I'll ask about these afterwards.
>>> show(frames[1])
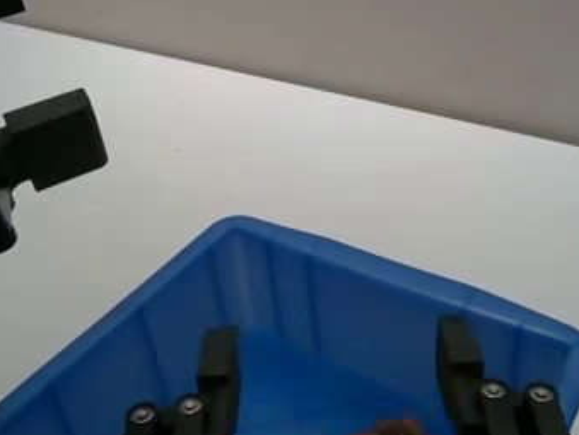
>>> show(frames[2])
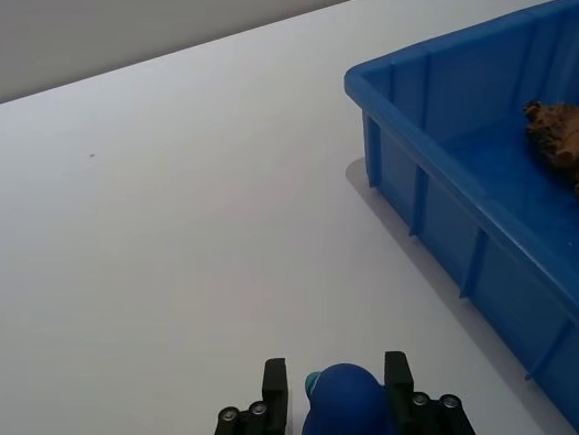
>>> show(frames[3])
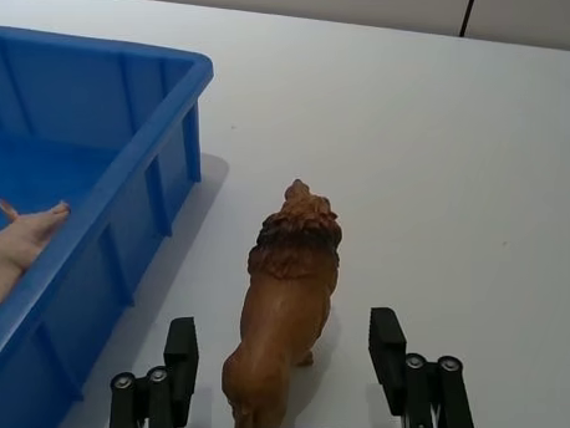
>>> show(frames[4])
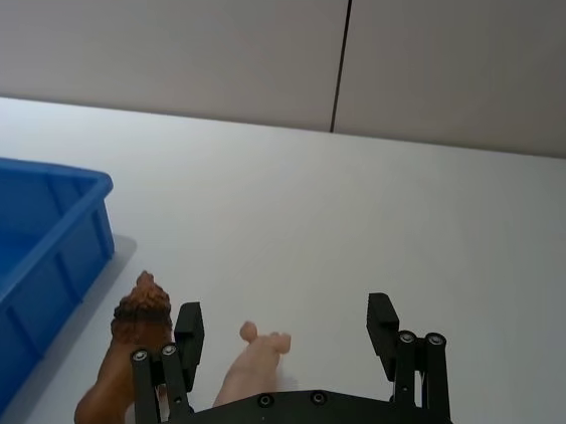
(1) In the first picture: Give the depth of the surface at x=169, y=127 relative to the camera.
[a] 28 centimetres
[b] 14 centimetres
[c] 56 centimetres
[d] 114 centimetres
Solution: c
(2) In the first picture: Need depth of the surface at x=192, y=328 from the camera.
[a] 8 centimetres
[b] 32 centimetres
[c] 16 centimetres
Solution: b
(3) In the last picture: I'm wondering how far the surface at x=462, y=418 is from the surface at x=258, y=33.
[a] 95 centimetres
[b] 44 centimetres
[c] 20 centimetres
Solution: b
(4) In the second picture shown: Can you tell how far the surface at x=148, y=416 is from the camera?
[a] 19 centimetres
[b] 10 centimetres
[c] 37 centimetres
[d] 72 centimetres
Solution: a
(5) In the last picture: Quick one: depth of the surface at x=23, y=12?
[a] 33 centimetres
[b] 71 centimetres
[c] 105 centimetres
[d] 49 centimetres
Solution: d
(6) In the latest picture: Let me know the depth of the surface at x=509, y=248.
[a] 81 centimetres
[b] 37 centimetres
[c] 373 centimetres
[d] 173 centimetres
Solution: b
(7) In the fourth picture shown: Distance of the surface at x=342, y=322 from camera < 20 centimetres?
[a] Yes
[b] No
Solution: b
